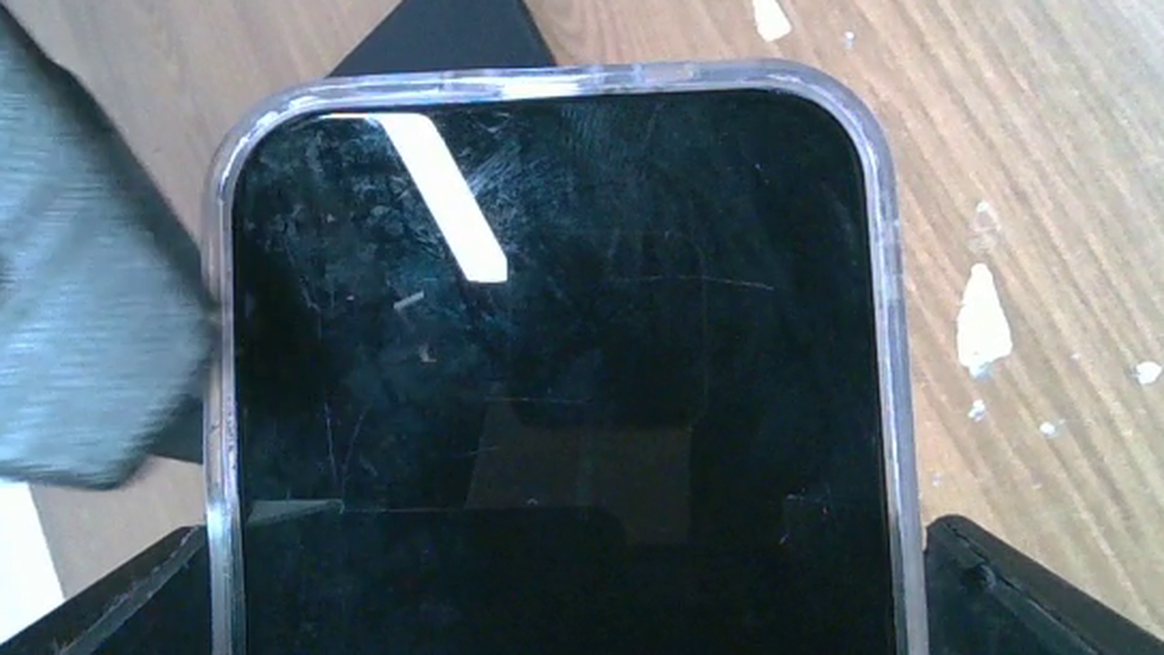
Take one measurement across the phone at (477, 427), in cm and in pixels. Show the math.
Real size: about 6.8 cm
Opposite edges: (209, 434), (907, 416)
Apparent size = sqrt((907 - 209)^2 + (434 - 416)^2) = 698 px
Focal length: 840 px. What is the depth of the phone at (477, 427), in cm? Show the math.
Depth = focal length * real size / apparent size = 840 * 6.8 / 698 = 8.2 cm
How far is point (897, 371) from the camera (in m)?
0.081
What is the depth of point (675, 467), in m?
0.081
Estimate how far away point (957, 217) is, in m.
0.232
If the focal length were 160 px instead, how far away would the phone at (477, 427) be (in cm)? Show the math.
Depth = focal length * real size / apparent size = 160 * 6.8 / 698 = 1.6 cm
